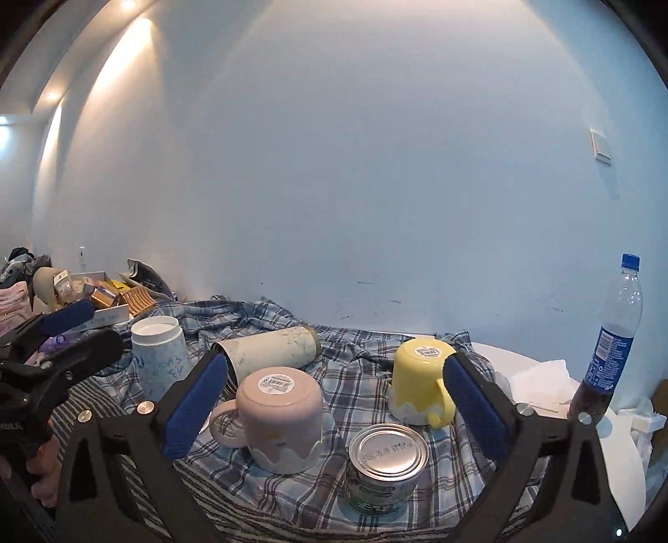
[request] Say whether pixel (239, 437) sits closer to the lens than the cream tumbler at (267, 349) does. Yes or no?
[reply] Yes
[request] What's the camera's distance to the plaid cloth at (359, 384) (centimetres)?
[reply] 35.6 cm
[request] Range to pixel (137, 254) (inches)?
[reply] 28.4 in
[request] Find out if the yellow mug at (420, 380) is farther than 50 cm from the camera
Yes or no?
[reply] No
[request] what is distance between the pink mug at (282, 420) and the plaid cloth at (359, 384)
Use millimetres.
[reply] 194 mm
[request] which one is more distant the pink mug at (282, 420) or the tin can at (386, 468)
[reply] The pink mug
